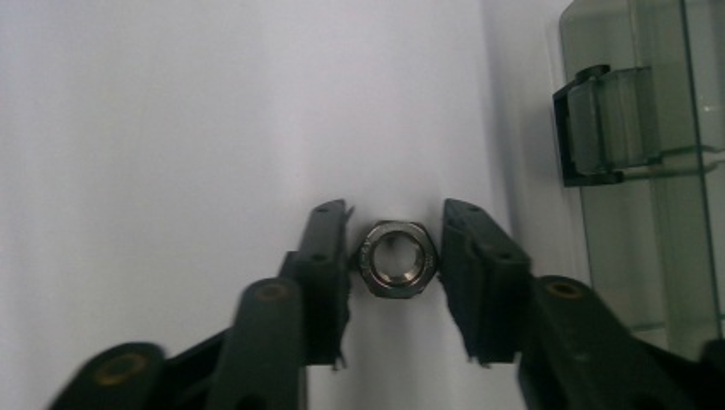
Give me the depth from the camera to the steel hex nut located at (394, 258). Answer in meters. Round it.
Approximately 0.11 metres.
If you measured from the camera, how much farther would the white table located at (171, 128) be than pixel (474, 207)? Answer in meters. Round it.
Approximately 0.02 metres.
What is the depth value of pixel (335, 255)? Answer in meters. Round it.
About 0.07 metres.
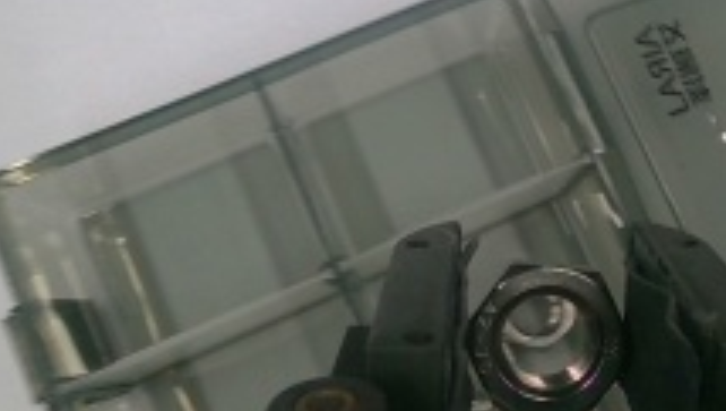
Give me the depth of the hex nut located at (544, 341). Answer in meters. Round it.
Approximately 0.08 metres.
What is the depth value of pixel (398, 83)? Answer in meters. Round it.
About 0.21 metres.
